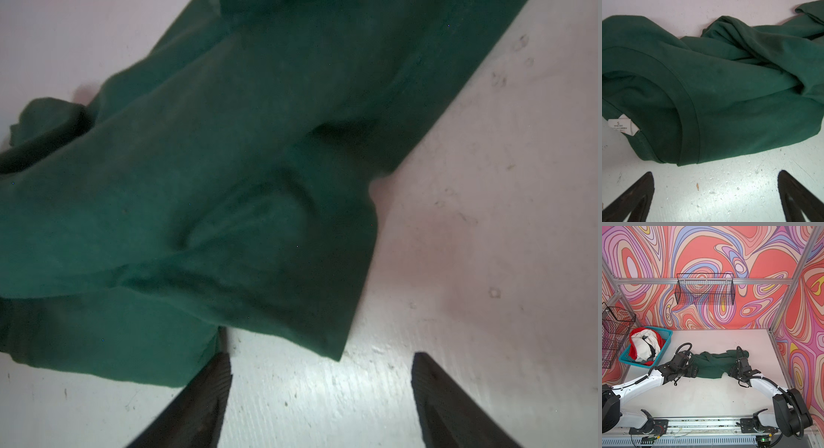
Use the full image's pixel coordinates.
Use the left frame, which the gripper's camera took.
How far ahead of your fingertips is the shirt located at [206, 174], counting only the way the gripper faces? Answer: 3.8 cm.
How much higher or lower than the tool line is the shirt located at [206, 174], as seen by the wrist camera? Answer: Up: 5.8 cm.
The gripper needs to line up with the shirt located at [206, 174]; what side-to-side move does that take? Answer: Left: 4.4 cm.
